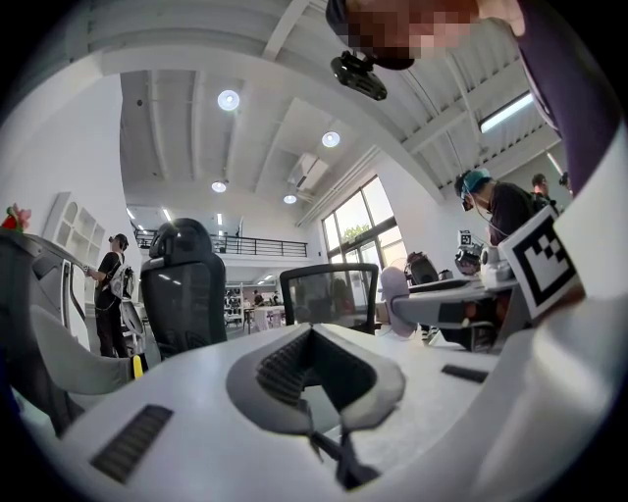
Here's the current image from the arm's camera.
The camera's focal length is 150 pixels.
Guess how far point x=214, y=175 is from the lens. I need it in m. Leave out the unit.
4.69
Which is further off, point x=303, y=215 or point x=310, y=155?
point x=303, y=215
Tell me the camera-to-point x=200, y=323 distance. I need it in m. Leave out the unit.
0.38
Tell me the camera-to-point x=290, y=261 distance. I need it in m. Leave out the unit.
6.06
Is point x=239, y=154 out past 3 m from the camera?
Yes
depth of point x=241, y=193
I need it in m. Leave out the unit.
5.48
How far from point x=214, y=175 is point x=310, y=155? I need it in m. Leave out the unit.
3.72
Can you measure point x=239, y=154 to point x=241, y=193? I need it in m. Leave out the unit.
1.64
